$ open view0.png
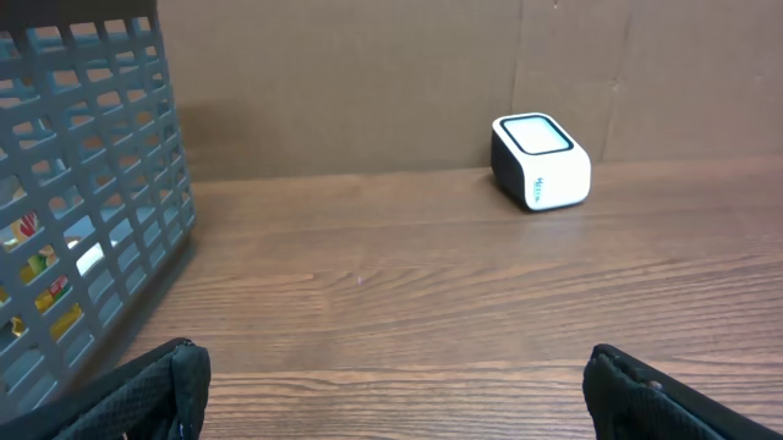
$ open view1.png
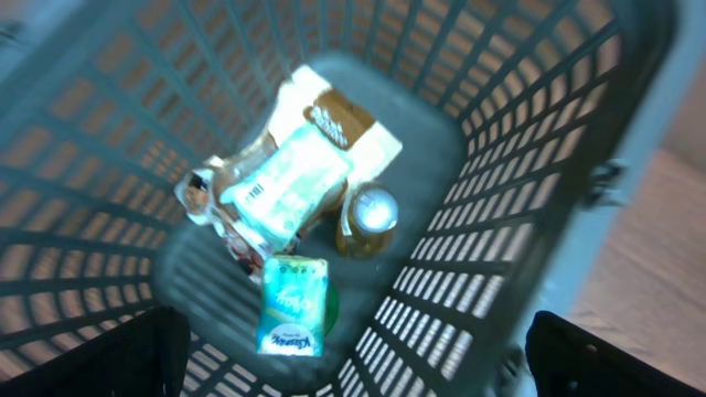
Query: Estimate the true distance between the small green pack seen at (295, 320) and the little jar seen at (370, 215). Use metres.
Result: Around 0.104 m.
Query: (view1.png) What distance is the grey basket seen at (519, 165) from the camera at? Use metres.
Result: Around 0.274 m.
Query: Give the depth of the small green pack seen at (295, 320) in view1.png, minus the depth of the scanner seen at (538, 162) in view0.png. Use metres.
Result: -0.188 m.
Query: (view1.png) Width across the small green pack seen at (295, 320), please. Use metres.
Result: Around 0.053 m.
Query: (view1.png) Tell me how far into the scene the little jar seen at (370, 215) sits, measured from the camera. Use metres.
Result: Around 0.248 m.
